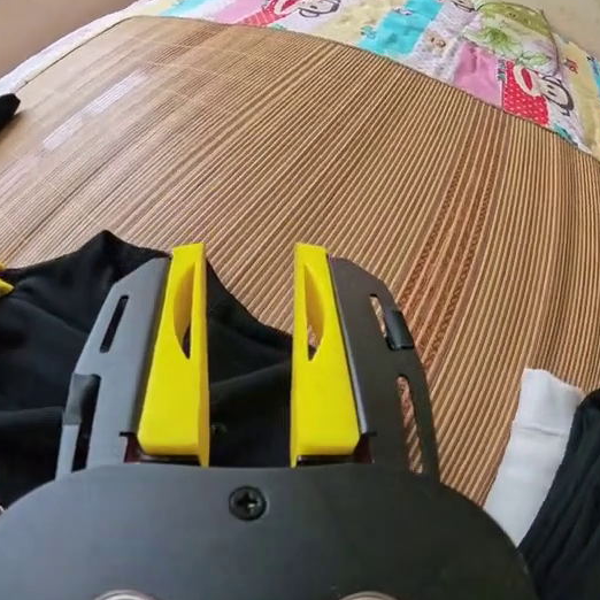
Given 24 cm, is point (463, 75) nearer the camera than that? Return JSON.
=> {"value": false}
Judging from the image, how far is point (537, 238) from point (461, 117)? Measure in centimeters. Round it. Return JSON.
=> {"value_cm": 24}
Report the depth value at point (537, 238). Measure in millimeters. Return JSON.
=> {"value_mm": 353}
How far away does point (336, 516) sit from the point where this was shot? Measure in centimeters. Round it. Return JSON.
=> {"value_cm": 5}
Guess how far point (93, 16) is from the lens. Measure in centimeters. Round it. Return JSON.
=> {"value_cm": 85}
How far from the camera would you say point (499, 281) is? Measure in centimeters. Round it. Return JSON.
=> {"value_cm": 33}
